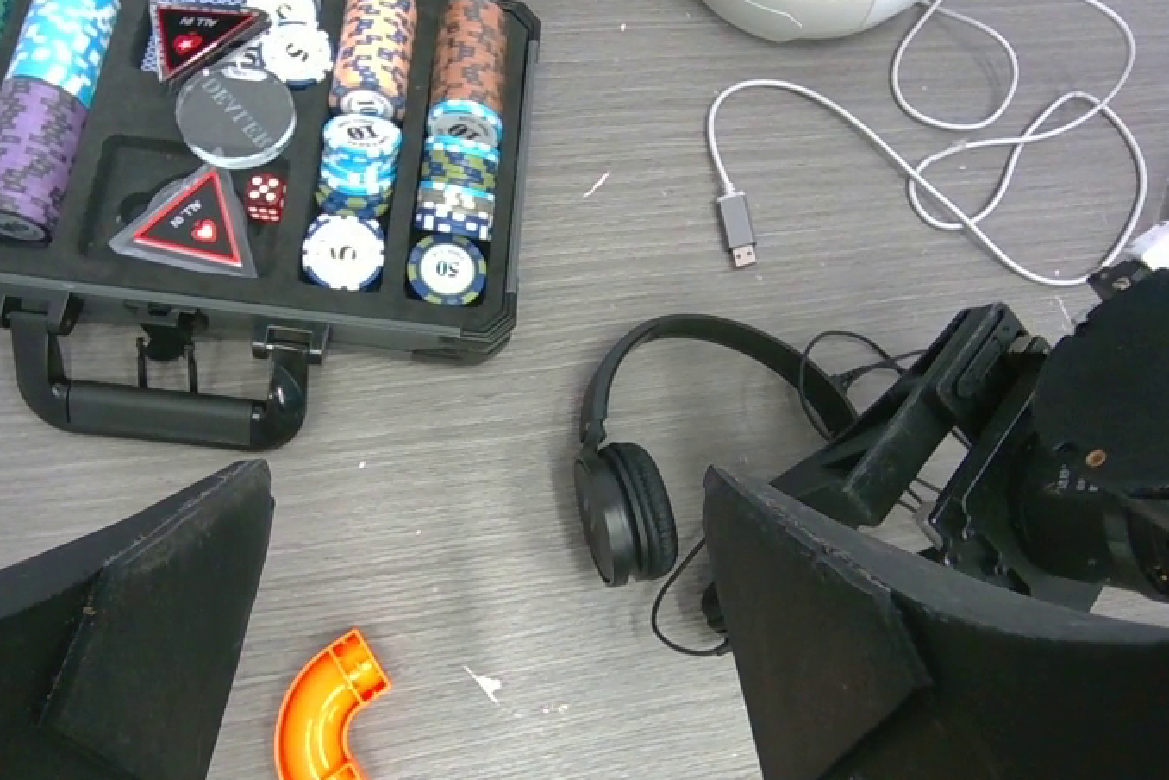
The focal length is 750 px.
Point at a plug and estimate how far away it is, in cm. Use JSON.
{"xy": [733, 211], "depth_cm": 45.4}
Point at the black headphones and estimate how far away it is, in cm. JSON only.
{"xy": [623, 496], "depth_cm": 33.8}
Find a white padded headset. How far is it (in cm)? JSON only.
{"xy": [785, 9], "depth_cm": 46.7}
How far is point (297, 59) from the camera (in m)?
0.387
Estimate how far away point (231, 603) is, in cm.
12.6
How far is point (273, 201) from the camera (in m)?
0.364
